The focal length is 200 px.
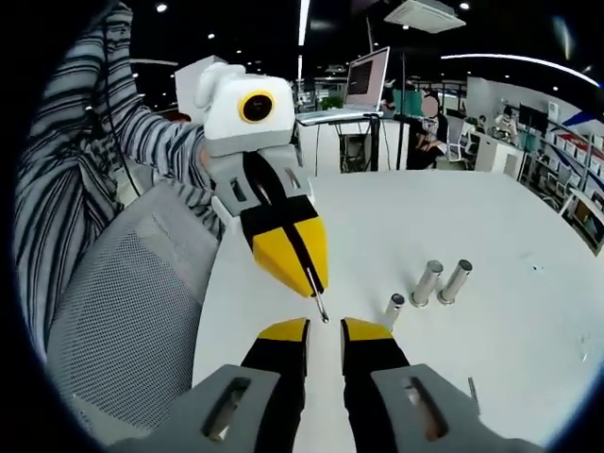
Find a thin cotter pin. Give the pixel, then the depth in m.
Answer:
(317,294), 0.117 m

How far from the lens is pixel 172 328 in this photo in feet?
0.626

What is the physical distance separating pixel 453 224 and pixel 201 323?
0.476 meters

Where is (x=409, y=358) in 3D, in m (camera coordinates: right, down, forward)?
(0.101, 0.136, 0.165)

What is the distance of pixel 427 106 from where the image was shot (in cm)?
149.0

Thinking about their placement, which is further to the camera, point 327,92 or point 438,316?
point 327,92

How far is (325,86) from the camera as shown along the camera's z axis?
3.802m

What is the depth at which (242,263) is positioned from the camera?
0.991 feet

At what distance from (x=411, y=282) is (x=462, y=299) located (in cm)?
8.5

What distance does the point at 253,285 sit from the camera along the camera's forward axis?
10.44 inches

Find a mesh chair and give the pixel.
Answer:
(123, 302)

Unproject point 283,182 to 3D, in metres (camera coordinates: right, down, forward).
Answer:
(-0.024, -0.037, 0.151)

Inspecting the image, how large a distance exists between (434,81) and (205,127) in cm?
589.4

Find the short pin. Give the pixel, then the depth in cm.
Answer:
(393, 310), 16.6 cm

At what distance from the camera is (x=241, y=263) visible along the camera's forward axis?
30.2cm

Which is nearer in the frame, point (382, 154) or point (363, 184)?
point (363, 184)

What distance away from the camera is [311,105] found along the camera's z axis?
3671 mm

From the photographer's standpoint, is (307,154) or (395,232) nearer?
(395,232)

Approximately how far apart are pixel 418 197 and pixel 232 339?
0.472 m

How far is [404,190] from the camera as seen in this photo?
1.544ft
